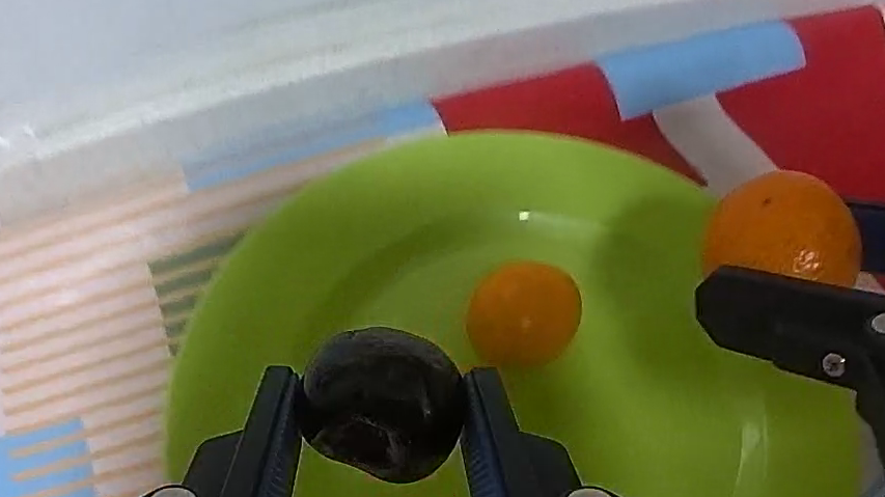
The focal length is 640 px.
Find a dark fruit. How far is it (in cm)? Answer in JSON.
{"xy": [384, 406], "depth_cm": 10.0}
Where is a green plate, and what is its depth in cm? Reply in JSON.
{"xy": [729, 448], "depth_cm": 17.0}
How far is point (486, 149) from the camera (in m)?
0.24
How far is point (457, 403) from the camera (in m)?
0.10
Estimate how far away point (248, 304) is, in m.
0.20
